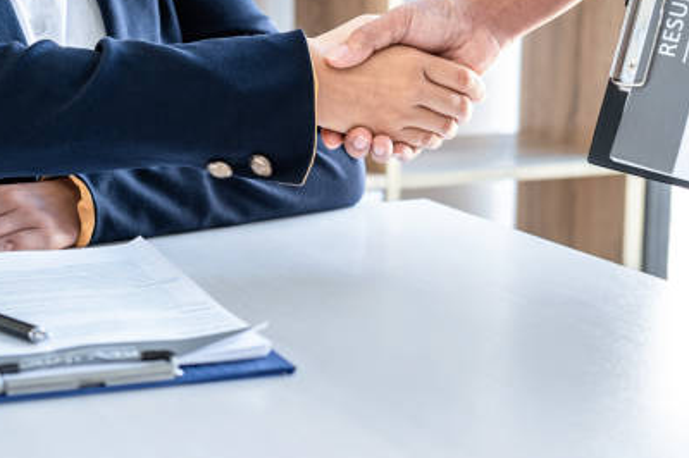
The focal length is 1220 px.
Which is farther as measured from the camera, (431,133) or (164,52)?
(431,133)

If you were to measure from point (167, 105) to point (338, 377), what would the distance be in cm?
41

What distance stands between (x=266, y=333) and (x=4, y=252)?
34cm

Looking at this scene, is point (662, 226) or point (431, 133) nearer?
point (431, 133)

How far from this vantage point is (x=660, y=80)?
106 cm

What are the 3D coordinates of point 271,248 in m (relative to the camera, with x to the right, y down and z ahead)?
(-0.07, 0.02, 1.25)

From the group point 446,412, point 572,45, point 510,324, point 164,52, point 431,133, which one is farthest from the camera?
point 572,45

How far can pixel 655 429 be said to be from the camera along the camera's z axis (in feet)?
2.56

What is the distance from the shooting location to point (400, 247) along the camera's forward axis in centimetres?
125

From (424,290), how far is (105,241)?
0.39 metres

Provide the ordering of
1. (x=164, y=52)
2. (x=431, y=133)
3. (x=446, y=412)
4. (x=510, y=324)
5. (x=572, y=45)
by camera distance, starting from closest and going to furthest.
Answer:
(x=446, y=412), (x=510, y=324), (x=164, y=52), (x=431, y=133), (x=572, y=45)

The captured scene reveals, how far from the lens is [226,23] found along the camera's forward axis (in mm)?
1691

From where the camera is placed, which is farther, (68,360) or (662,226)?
(662,226)

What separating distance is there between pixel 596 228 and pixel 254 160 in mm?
1782

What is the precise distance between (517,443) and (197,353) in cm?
25

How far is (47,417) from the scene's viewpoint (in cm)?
80

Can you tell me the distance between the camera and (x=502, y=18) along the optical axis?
1501 mm

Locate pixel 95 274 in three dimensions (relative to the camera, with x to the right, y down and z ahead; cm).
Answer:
(-21, 4, 106)

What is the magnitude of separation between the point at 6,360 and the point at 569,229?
7.23 ft

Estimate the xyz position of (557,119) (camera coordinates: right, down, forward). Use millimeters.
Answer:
(501, -257, 2851)

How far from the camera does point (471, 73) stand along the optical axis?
4.75 feet

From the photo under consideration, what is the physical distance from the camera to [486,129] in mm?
3007

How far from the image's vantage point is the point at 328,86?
1361mm
